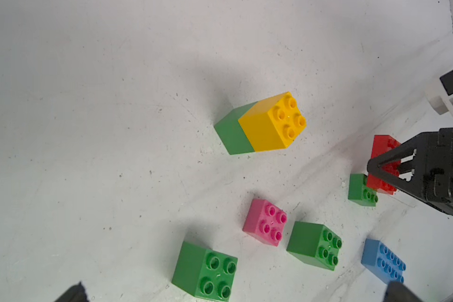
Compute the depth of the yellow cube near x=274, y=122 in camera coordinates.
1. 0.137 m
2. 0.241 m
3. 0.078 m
2
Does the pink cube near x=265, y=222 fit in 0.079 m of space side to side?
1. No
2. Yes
2
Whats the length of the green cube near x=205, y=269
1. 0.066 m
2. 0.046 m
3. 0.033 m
2
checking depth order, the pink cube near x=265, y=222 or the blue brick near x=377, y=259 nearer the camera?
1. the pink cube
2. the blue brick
1
